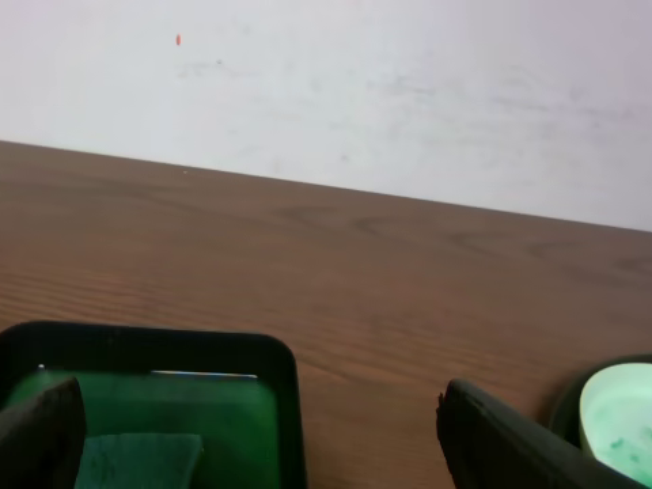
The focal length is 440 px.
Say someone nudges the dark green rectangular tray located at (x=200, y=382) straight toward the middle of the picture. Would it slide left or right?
Right
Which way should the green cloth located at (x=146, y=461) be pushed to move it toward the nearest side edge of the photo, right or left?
Left
